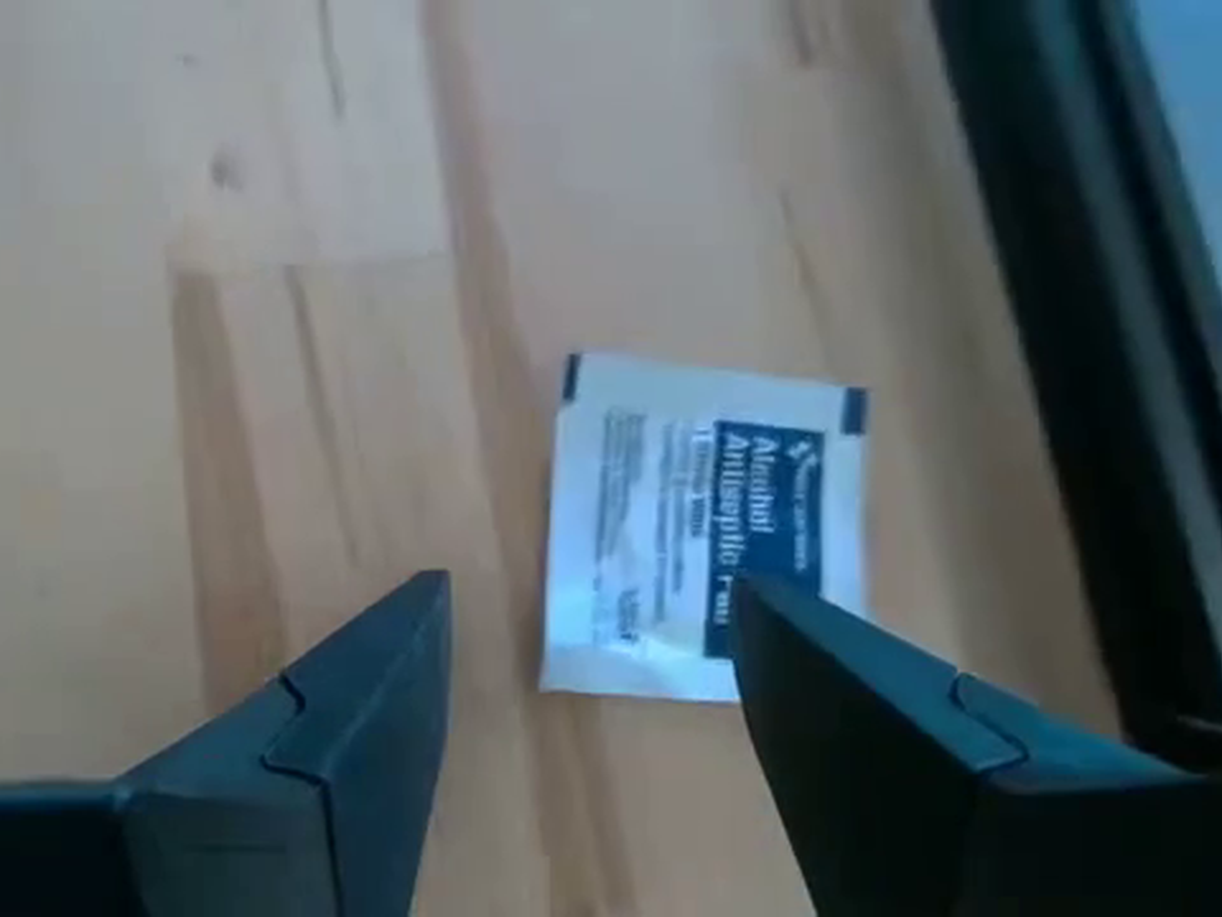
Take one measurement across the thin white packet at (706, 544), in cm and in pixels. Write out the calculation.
Actual size ≈ 5.1 cm
Edge pixels: (697, 698), (718, 370)
Size in the image = √((718 - 697)² + (698 - 370)²) = 329 px
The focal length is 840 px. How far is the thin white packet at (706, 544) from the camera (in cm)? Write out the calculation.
Distance = focal length · actual size / size in the image = 840 · 5.1 / 329 = 13.0 cm
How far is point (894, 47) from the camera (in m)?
0.151
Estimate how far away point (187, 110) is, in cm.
13.0
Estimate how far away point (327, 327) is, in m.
0.127
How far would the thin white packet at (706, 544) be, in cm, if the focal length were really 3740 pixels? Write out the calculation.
Distance = focal length · actual size / size in the image = 3740 · 5.1 / 329 = 58.0 cm
